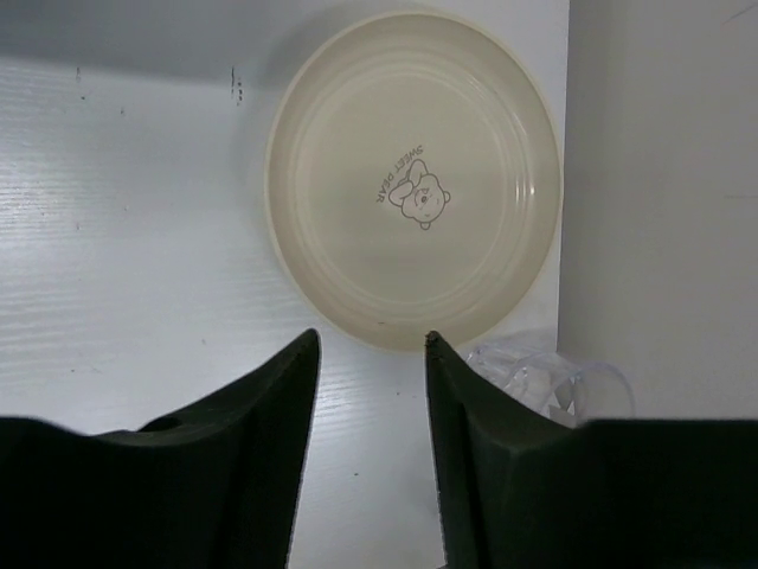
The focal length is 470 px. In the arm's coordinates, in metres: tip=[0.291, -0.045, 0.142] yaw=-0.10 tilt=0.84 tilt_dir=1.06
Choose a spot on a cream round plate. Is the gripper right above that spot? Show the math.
Cream round plate: at (415, 177)
Going straight down, the gripper lands at: (296, 293)
Gap right in the picture ≈ 0.080 m
Gap up in the picture ≈ 0.066 m
Picture right, in the arm's axes = (cos(yaw), sin(yaw)) = (cos(-0.10), sin(-0.10)) = (0.995, -0.100)
Picture up, in the arm's axes = (-sin(yaw), cos(yaw)) = (0.100, 0.995)
Move = gap right × picture right + gap up × picture up = 0.080 × (0.995, -0.100) + 0.066 × (0.100, 0.995) = (0.086, 0.058) m
New position = tip + move = (0.291, -0.045) + (0.086, 0.058) = (0.377, 0.013) m
Length of the move = √(0.086² + 0.058²) = 0.104 m
Lined up (within 0.02 m)? 0.104 ≥ 0.02, so no
